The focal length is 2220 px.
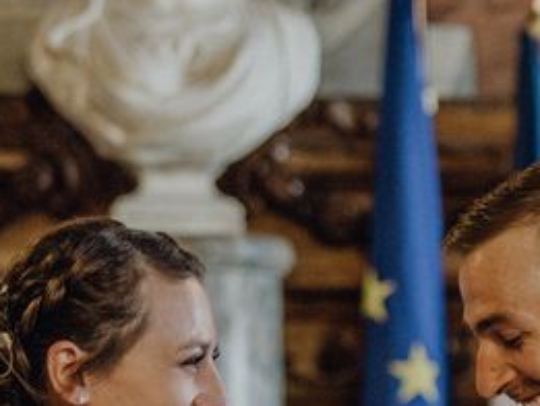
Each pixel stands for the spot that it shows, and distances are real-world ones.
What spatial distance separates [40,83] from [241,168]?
0.74 m

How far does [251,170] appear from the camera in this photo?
686 centimetres

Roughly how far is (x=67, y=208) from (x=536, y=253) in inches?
164

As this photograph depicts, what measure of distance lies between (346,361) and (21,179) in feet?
3.77

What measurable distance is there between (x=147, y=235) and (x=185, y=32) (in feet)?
10.8

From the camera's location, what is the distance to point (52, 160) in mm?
6843

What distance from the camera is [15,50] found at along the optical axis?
7054 millimetres

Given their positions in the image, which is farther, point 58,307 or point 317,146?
point 317,146

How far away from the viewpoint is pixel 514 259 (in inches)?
111

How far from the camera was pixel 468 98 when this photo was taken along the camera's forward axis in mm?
7139

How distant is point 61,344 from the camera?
2986 millimetres

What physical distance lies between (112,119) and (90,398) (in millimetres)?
3311

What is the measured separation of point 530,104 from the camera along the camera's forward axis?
6.45 meters

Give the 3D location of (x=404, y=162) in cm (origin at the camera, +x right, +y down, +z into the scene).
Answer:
(39, -12, 642)

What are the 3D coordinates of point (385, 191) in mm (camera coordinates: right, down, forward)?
(335, -33, 6429)

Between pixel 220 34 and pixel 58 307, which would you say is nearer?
pixel 58 307

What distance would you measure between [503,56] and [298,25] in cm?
96

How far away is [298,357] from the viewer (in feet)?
22.7

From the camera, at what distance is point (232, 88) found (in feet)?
20.5

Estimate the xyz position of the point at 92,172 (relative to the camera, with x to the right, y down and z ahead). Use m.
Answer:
(-0.55, -0.09, 6.85)

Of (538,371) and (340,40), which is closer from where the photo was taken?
(538,371)
